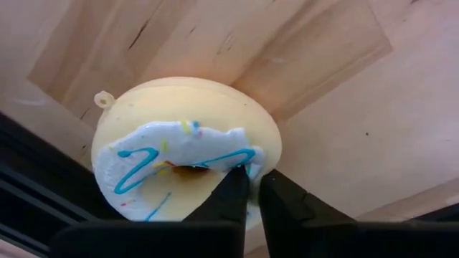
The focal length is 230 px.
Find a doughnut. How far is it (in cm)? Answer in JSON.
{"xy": [183, 129], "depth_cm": 7.5}
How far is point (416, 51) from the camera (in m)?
0.079
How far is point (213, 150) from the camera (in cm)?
8.0
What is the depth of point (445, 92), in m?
0.086
